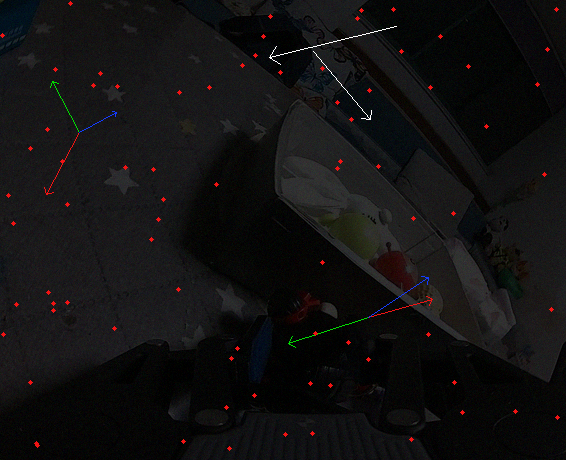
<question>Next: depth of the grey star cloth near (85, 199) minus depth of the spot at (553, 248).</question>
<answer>Something like -167.2 cm.</answer>
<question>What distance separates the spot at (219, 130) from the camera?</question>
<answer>I'd say 31.7 cm.</answer>
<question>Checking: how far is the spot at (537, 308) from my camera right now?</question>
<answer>About 174.9 cm.</answer>
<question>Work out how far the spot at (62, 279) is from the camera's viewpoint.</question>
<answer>The camera is 13.5 cm from the spot at (62, 279).</answer>
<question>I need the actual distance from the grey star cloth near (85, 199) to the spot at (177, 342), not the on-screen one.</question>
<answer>They're about 9.9 cm apart.</answer>
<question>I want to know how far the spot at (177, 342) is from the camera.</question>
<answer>The spot at (177, 342) sits about 16.1 cm away.</answer>
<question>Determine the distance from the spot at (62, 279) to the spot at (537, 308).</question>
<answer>About 253.6 cm apart.</answer>
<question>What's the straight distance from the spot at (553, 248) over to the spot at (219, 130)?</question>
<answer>My estimate is 257.9 cm.</answer>
